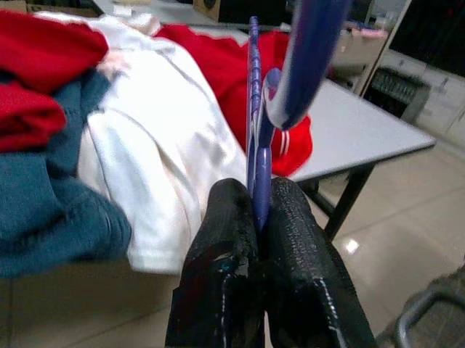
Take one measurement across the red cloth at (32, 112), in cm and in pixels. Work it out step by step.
Real size ≈ 4.2 cm
Opposite edges: (32, 91), (32, 147)
Size in the image = 147 - 91 = 56 px
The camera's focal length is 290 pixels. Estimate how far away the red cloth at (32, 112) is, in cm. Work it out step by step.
Depth = focal length × real size / size in the image = 290 × 4.2 / 56 = 21.8 cm
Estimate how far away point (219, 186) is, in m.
0.08
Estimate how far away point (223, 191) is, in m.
0.08
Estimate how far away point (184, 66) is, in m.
0.37
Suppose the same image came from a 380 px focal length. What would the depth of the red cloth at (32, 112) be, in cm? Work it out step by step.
Depth = focal length × real size / size in the image = 380 × 4.2 / 56 = 28.5 cm
